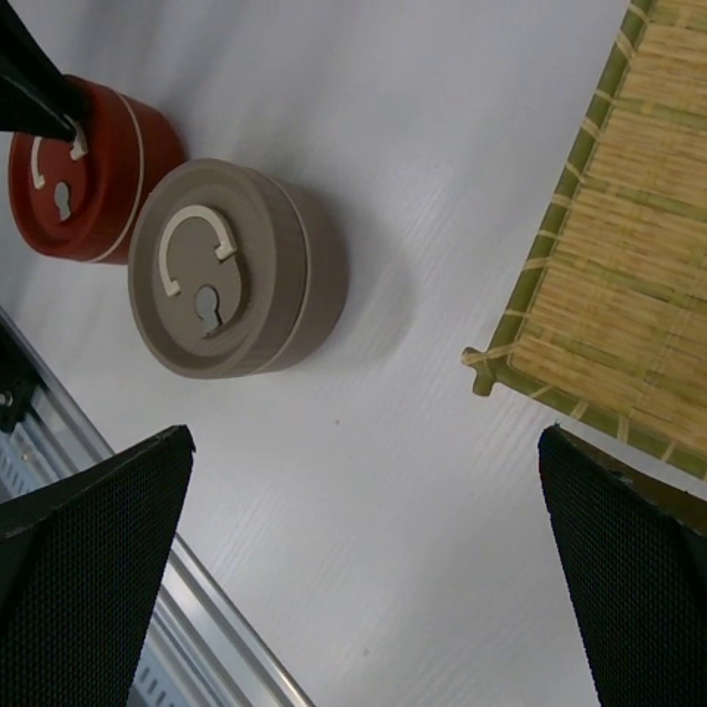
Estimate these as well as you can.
The distance from the fingertips to the beige container at (236,257) is 17.1 cm.
Horizontally, the red container at (102,183) is offset from the gripper to the left.
The depth at the red container at (102,183) is 34.1 cm.
